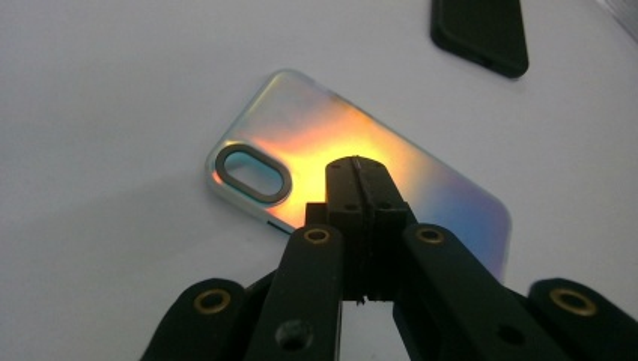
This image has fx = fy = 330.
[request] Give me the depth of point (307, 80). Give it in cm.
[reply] 18.0 centimetres
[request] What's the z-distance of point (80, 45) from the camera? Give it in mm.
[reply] 149 millimetres
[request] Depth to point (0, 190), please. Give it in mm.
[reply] 119 millimetres
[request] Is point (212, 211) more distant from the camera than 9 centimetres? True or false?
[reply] true
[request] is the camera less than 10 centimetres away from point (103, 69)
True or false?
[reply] false
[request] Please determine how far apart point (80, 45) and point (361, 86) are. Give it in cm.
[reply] 14.1 centimetres
